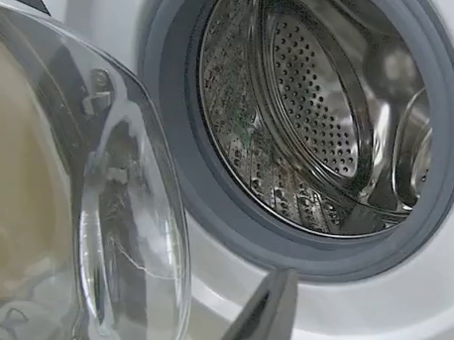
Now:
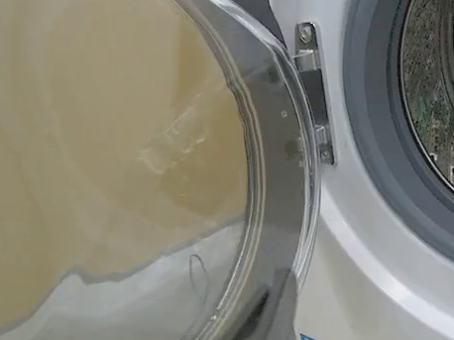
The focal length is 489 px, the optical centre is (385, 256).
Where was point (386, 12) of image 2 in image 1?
[172, 54]
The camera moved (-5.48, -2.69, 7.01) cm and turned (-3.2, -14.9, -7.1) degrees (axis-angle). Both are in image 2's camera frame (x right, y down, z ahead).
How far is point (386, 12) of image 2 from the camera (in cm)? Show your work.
Same point in image 1: (172, 54)
Lens distortion: small
With the camera's turn undone = (172, 54) rotated by (3.2, 14.9, 7.1) degrees = (333, 20)
Parallax in x = 333 - 386 = -53 px
Pixels from centre = 333 - 385 = -52 px
Depth = (focal length * move right - pixels from centre * move ahead) / parallax = (489 * (-5.48) - (-52) * 7.01) / (-53) = (-2679.72 - (-364.52)) / (-53) = -2315.2 / (-53) = 43.7 cm
